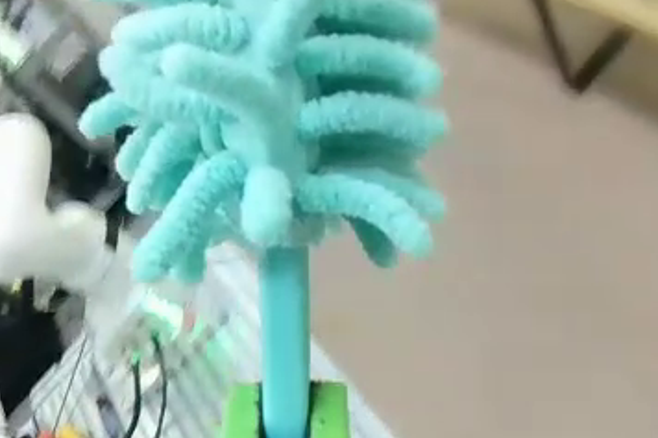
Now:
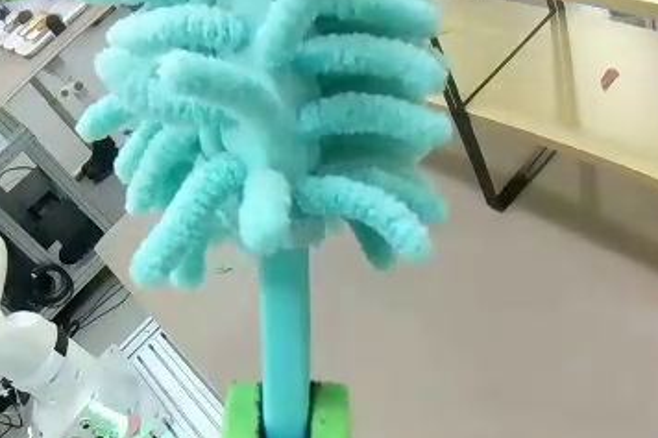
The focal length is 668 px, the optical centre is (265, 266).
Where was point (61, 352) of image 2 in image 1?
[112, 246]
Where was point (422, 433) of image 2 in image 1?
[490, 339]
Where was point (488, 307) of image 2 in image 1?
[564, 202]
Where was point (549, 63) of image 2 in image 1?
out of view
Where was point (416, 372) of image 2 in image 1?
[485, 271]
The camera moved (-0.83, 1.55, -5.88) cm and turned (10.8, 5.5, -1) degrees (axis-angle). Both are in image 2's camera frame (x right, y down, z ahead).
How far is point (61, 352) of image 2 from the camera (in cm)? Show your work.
In image 1: (112, 246)
Lens distortion: too large to triangulate
Estimated depth ≈ 97.6 cm
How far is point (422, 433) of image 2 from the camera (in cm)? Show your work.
In image 1: (490, 339)
Lens distortion: too large to triangulate
Estimated depth ≈ 65.4 cm
